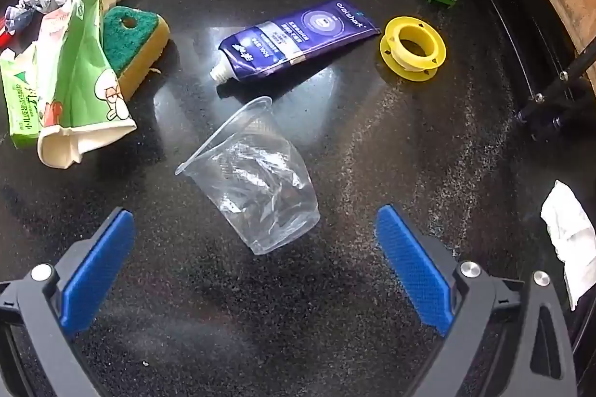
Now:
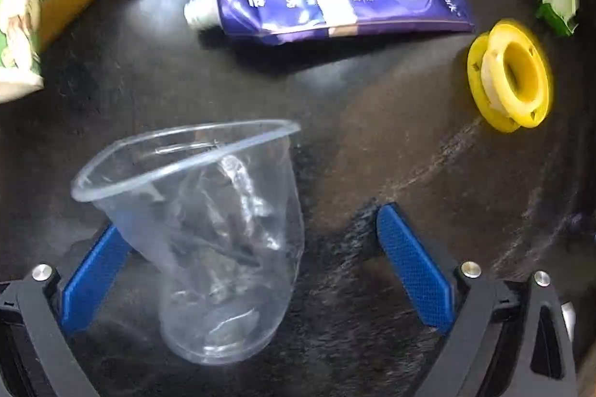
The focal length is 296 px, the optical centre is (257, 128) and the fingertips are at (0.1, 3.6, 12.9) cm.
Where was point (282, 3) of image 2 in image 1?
[262, 55]
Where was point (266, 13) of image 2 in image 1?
[255, 62]
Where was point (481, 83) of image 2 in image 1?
[394, 60]
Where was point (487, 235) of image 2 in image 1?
[441, 144]
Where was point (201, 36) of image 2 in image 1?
[220, 90]
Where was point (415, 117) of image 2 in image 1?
[357, 93]
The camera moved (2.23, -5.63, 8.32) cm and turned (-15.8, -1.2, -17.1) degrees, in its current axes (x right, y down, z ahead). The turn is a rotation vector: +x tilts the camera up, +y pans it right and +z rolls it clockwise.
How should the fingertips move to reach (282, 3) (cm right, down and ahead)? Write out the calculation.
Same point in image 1: (262, 55)
Lens distortion: too large to triangulate
Depth ~ 11.2 cm
Right of the camera ~ 1.0 cm
Down from the camera ~ -5.1 cm
From the fingertips = (right, down, depth) - fingertips = (1.0, -5.1, 11.2) - (0.1, 3.6, 12.9) = (0.9, -8.7, -1.7) cm
Between the fingers? no
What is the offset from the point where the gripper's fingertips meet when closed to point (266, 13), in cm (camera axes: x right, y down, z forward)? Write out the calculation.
Same point in image 1: (255, 62)
Lens distortion: too large to triangulate
Depth ~ 11.0 cm
Right of the camera ~ 0.4 cm
Down from the camera ~ -4.5 cm
From the fingertips = (right, down, depth) - fingertips = (0.4, -4.5, 11.0) - (0.1, 3.6, 12.9) = (0.3, -8.1, -1.9) cm
Between the fingers? no
